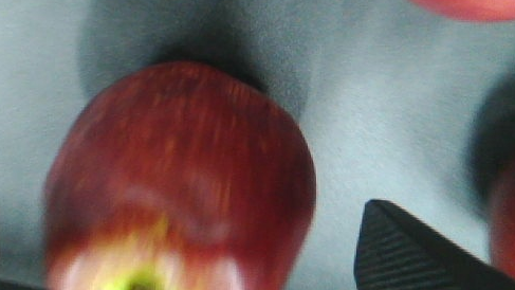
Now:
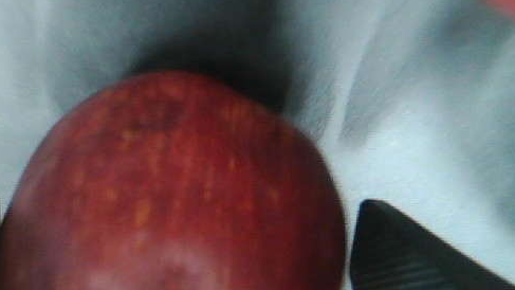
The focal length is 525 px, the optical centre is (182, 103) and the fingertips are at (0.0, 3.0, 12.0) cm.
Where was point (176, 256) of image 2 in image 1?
[193, 176]
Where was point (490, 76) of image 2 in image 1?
[427, 72]
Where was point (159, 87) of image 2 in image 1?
[179, 69]
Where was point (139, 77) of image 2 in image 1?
[161, 64]
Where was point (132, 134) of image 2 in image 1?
[162, 96]
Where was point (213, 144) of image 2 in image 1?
[220, 107]
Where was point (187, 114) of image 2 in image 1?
[201, 87]
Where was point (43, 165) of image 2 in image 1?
[92, 118]
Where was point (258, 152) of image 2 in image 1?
[252, 116]
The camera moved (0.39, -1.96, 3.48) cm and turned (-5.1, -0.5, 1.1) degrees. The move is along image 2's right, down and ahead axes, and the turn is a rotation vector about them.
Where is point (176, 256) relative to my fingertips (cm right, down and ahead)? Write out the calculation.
Same point in image 1: (193, 176)
Lens distortion: small
Corrected for the turn = (193, 176) rotated by (5.1, 0.5, -1.1) degrees = (198, 129)
Shift in y = 129 - 256 = -127 px
Pixels from centre = 129 - 103 = 26 px
Depth = (focal length · move down - pixels from centre · move ahead) / shift = (525 · (-1.96) - 26 · 3.48) / (-127) = (-1029 - 90.48) / (-127) = -1119.48 / (-127) = 8.8 cm
Right of the camera = (x - centre x) · depth / focal length = (176 - 182) · 8.8 / 525 = -0.1 cm
Down from the camera = (y - centre y) · depth / focal length = (256 - 103) · 8.8 / 525 = 2.6 cm
From the fingertips = (right, down, depth) - fingertips = (-0.1, 2.6, 8.8) - (0.0, 3.0, 12.0) = (-0.1, -0.4, -3.2) cm
Would closing now pinch that exact spot? maybe
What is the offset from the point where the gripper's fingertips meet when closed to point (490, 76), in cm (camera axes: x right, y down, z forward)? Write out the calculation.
Same point in image 1: (427, 72)
Lens distortion: small
Corrected for the turn = (427, 72) rotated by (5.1, 0.5, -1.1) degrees = (434, 20)
Shift in x = 434 - 490 = -56 px
Pixels from centre = 434 - 182 = 252 px
Depth = (focal length · move right - pixels from centre · move ahead) / shift = (525 · 0.39 - 252 · 3.48) / (-56) = (204.75 - 876.96) / (-56) = -672.21 / (-56) = 12.0 cm
Right of the camera = (x - centre x) · depth / focal length = (490 - 182) · 12.0 / 525 = 7.0 cm
Down from the camera = (y - centre y) · depth / focal length = (76 - 103) · 12.0 / 525 = -0.6 cm
From the fingertips = (right, down, depth) - fingertips = (7.0, -0.6, 12.0) - (0.0, 3.0, 12.0) = (7.0, -3.6, 0.0) cm
Would closing now pinch that exact spot? no
